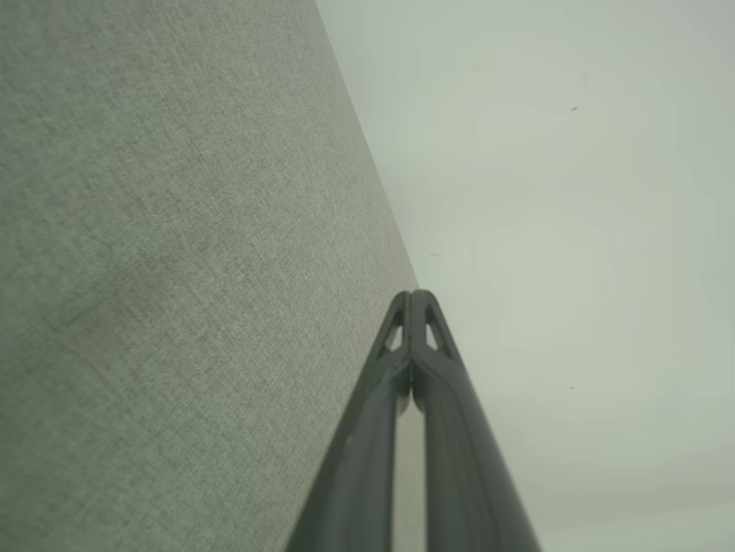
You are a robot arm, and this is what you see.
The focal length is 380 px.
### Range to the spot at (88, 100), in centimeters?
Its depth is about 15.0 cm.

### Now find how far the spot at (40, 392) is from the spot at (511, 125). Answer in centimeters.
roughly 48.5 cm

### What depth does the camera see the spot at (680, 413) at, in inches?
The depth is 20.9 in.

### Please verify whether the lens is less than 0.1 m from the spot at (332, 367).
no

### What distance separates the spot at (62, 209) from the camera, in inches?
It's about 5.3 in away.

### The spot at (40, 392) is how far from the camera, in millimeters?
It's about 120 mm away.

